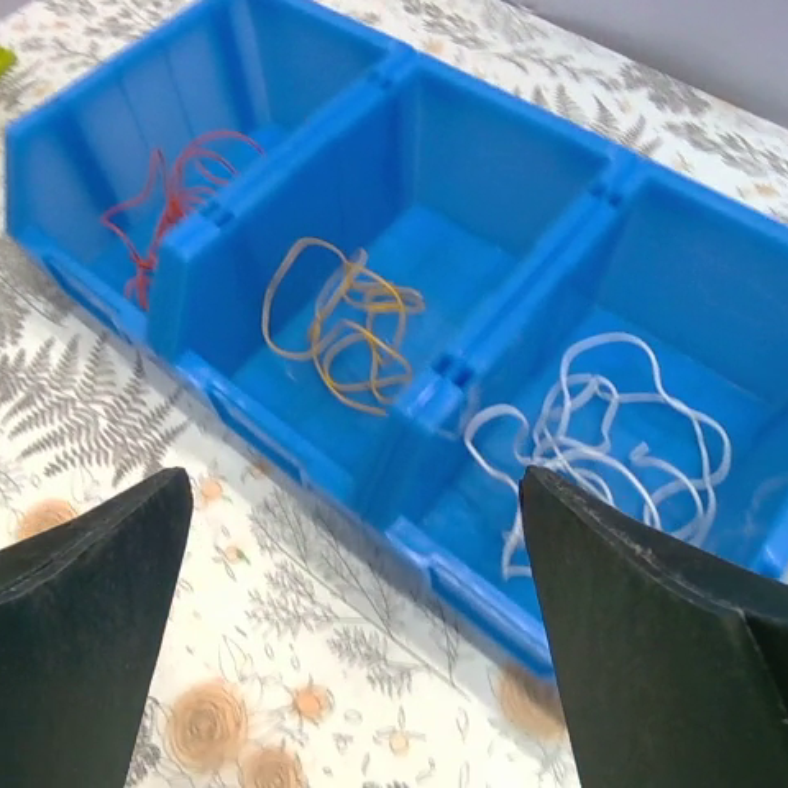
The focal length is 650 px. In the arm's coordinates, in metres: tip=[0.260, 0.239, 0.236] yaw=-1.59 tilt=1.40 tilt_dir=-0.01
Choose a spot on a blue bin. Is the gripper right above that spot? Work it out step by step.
Blue bin: at (762, 320)
Where the gripper would land: (380, 646)
Offset right in the picture ≈ 0.213 m
Offset up in the picture ≈ 0.154 m
Picture right, in the arm's axes = (cos(yaw), sin(yaw)) = (cos(-1.59), sin(-1.59)) = (-0.019, -1.000)
Picture up, in the arm's axes = (-sin(yaw), cos(yaw)) = (1.000, -0.019)
Move = offset right × picture right + offset up × picture up = 0.213 × (-0.019, -1.000) + 0.154 × (1.000, -0.019) = (0.150, -0.216) m
Goal = tip + move = (0.260, 0.239) + (0.150, -0.216) = (0.410, 0.023) m
Length of the move = √(0.150² + (-0.216)²) = 0.263 m
Lined up (within 0.02 m)? 0.263 ≥ 0.02, so no
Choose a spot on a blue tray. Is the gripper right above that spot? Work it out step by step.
Blue tray: at (729, 296)
Where the gripper would land: (380, 646)
Offset right in the picture ≈ 0.197 m
Offset up in the picture ≈ 0.169 m
Picture right, in the arm's axes = (cos(yaw), sin(yaw)) = (cos(-1.59), sin(-1.59)) = (-0.019, -1.000)
Picture up, in the arm's axes = (-sin(yaw), cos(yaw)) = (1.000, -0.019)
Move = offset right × picture right + offset up × picture up = 0.197 × (-0.019, -1.000) + 0.169 × (1.000, -0.019) = (0.165, -0.200) m
Goal = tip + move = (0.260, 0.239) + (0.165, -0.200) = (0.425, 0.039) m
Length of the move = √(0.165² + (-0.200)²) = 0.259 m
Lined up (within 0.02 m)? 0.259 ≥ 0.02, so no
